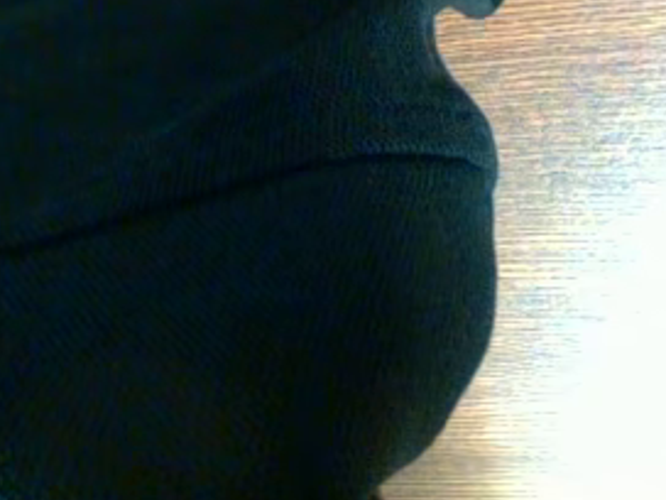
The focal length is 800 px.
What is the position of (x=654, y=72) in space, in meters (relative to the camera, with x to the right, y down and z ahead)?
(0.104, -0.058, 0.259)

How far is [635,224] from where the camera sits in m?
0.277

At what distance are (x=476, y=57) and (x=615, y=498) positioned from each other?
6.81 inches

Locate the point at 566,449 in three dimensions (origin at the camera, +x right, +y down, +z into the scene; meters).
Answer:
(0.086, 0.073, 0.309)

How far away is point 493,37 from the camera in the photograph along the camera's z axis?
263 mm

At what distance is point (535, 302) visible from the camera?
0.292m

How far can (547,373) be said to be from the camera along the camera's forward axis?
30.0 centimetres

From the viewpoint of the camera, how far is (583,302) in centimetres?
28.9

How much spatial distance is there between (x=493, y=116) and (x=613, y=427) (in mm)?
123

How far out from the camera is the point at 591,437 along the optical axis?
30.5 cm

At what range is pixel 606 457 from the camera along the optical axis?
30.7 centimetres

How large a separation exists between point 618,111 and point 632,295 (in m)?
0.065

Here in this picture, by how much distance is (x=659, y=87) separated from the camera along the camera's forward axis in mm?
260

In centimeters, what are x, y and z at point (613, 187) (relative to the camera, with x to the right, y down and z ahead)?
(9.4, -2.2, 27.4)

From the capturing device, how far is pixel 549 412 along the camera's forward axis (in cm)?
30.5
